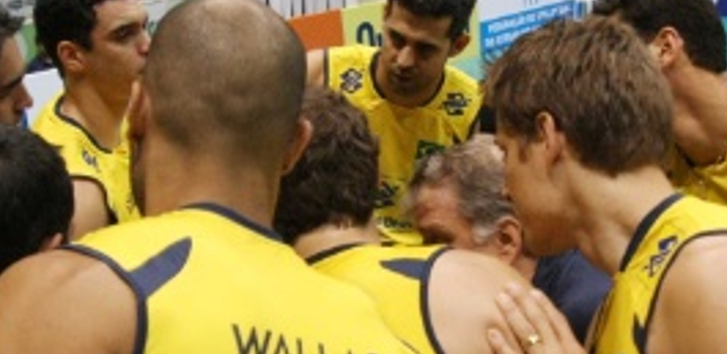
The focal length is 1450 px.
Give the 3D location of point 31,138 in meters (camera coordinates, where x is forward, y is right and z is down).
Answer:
(2.50, -0.56, -0.07)

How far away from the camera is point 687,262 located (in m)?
2.24

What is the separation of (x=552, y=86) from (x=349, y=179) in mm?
410

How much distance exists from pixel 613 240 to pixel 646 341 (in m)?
0.24

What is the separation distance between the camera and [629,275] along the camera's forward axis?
241 cm

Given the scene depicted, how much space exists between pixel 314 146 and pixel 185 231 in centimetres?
72

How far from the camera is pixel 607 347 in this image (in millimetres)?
2490

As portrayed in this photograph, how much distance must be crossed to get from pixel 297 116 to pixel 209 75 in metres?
0.17

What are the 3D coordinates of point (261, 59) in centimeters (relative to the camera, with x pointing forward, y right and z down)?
(211, -15, -17)

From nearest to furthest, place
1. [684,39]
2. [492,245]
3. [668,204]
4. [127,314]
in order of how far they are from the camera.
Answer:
[127,314] < [668,204] < [492,245] < [684,39]

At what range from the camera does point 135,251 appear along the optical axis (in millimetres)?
1888

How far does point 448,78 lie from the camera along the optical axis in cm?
596

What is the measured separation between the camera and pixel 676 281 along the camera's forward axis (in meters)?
2.24

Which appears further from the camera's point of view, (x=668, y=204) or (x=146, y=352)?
(x=668, y=204)

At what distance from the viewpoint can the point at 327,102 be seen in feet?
8.88

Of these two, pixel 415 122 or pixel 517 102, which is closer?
pixel 517 102

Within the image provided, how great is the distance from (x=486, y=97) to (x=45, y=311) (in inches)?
46.8

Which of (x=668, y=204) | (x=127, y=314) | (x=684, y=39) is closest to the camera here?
(x=127, y=314)

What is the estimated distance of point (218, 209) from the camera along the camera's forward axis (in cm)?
204

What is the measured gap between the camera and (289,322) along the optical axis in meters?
1.97

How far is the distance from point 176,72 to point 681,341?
2.86 ft

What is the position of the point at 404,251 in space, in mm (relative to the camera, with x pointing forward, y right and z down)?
(2564, 73, 131)

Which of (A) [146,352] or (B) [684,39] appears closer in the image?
(A) [146,352]
